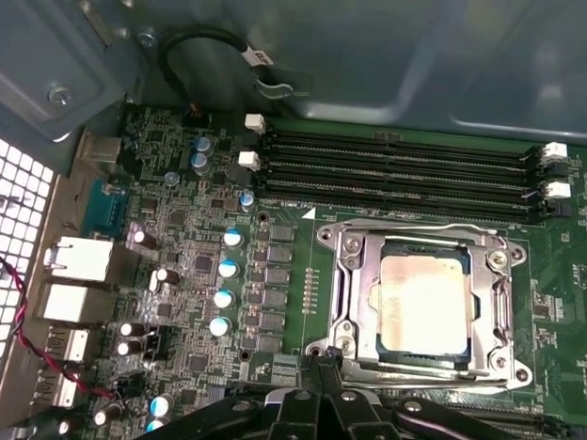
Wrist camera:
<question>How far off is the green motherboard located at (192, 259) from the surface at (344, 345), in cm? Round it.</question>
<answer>Roughly 8 cm.</answer>
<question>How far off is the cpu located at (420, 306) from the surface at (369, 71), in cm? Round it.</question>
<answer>Roughly 11 cm.</answer>
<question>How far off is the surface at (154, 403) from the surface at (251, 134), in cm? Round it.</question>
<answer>Roughly 13 cm.</answer>
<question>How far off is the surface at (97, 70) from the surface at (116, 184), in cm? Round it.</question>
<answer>Roughly 7 cm.</answer>
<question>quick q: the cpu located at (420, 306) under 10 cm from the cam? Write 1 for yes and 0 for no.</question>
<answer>0</answer>
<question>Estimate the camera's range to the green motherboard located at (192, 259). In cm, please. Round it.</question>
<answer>Roughly 18 cm.</answer>
